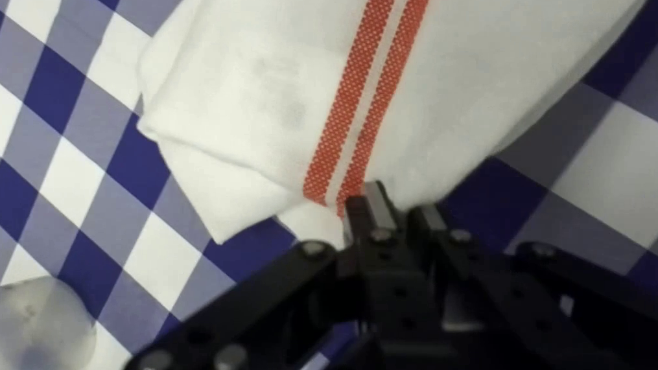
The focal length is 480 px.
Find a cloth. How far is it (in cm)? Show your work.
Location: (277, 77)
Edges: (140, 85), (570, 85)
Apparent size = 570 - 140 = 430 px
Actual size ≈ 16.0 cm
Distance from the camera = focal length × actual size / apparent size = 480 × 16.0 / 430 = 17.9 cm
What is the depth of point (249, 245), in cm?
25.9
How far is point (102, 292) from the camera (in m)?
0.30
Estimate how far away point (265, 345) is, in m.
0.10
